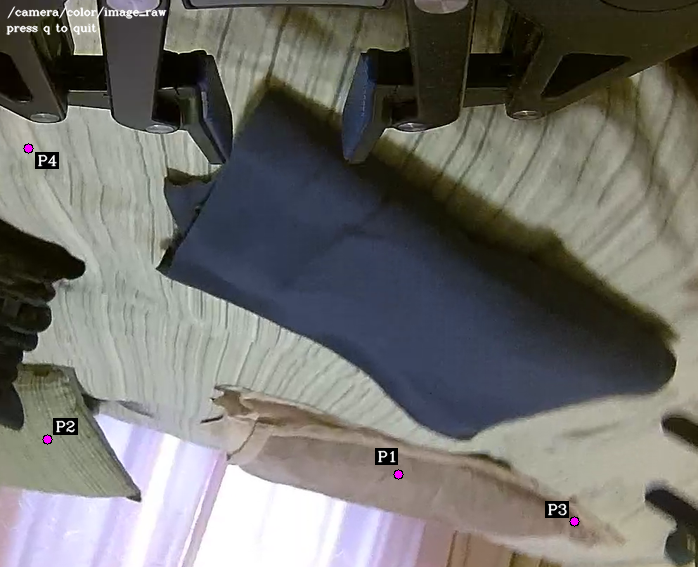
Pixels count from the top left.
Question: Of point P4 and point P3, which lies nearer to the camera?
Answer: point P4

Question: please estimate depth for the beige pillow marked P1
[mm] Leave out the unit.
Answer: 772

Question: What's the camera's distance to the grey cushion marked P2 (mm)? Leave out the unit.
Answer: 780

